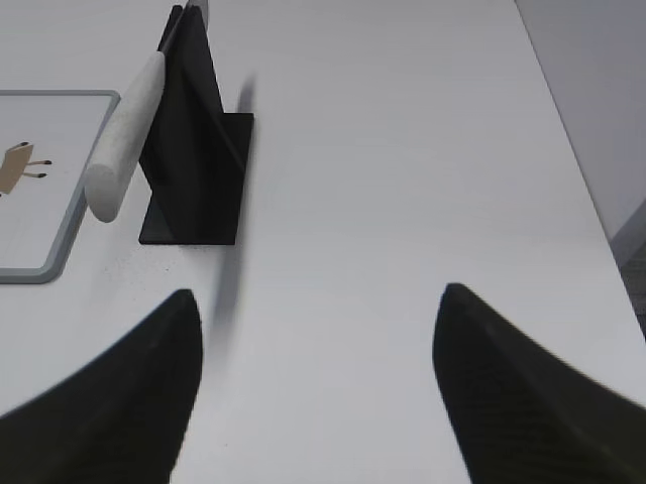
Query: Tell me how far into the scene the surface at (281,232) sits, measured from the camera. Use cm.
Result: 41.2
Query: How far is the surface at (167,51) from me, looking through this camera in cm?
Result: 35.0
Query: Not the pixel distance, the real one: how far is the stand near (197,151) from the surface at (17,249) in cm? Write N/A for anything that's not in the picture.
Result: 16.3
